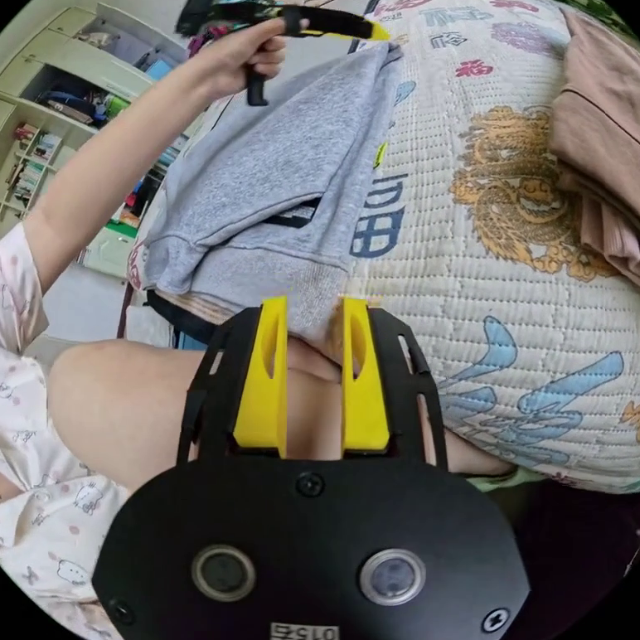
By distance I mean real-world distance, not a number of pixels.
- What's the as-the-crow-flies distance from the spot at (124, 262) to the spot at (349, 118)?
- 346.6 centimeters
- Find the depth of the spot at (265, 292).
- 28.5 centimeters
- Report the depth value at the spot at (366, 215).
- 25.7 centimeters
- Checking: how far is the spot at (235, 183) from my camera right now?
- 34.1 centimeters
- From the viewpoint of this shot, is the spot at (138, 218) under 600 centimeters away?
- yes
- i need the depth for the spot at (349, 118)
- 26.9 centimeters
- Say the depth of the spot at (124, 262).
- 243.1 centimeters
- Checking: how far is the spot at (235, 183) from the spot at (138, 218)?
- 367.2 centimeters
